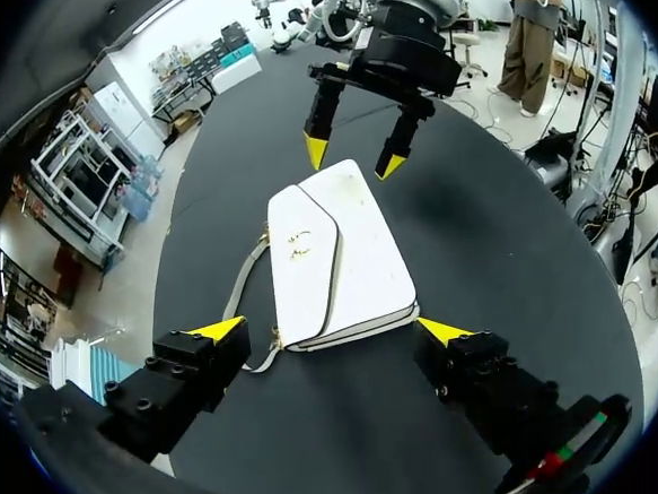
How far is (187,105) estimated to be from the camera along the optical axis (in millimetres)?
3704

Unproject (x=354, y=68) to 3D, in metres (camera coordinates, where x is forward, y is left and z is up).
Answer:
(0.178, -0.024, 0.167)

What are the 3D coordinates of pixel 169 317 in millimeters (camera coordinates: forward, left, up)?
(344, 283, -127)

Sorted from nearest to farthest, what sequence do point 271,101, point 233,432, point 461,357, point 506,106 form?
point 461,357 → point 233,432 → point 271,101 → point 506,106

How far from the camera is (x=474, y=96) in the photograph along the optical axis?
5.269 ft

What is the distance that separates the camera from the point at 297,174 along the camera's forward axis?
1.350 ft

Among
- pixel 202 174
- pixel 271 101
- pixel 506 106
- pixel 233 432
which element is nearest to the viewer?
pixel 233 432

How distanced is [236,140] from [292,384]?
62.2cm

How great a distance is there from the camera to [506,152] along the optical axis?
11.47 inches

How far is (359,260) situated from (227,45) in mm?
5345

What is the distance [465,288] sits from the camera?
227 millimetres

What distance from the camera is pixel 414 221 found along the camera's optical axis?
0.951 ft

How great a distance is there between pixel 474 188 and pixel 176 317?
510 mm

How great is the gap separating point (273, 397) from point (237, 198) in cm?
35.8

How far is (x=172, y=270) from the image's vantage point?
402 mm

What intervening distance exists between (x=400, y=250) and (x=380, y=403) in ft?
0.570

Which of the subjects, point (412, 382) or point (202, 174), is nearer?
point (412, 382)

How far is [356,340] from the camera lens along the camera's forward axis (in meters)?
0.240

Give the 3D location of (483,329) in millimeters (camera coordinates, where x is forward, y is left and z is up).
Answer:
(198, -159, -86)

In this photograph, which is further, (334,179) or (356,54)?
(334,179)

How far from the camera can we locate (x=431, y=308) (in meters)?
0.231

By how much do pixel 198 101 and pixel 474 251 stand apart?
543.9cm

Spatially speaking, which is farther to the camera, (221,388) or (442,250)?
(442,250)
